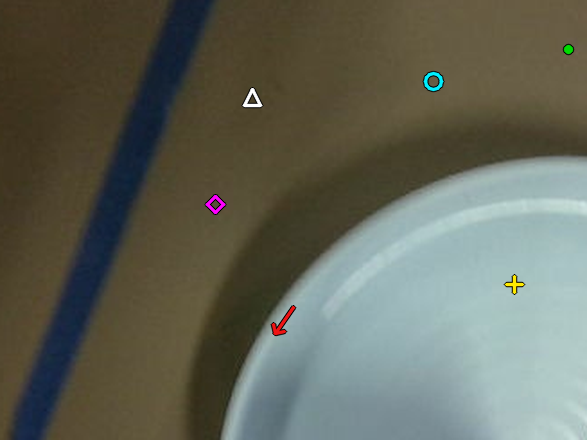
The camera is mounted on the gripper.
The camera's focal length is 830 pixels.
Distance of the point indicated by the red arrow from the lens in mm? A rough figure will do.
About 224 mm from the camera.
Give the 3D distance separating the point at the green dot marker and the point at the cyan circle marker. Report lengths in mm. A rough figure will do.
Approximately 38 mm.
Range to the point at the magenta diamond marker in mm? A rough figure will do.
Looks like 234 mm.
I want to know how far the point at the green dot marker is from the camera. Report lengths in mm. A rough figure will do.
That's 226 mm.
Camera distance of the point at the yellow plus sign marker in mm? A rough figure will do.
The camera is 233 mm from the point at the yellow plus sign marker.
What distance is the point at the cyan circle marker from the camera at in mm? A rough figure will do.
Around 228 mm.
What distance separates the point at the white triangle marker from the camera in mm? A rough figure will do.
About 229 mm.
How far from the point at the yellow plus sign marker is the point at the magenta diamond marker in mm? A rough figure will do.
My estimate is 87 mm.
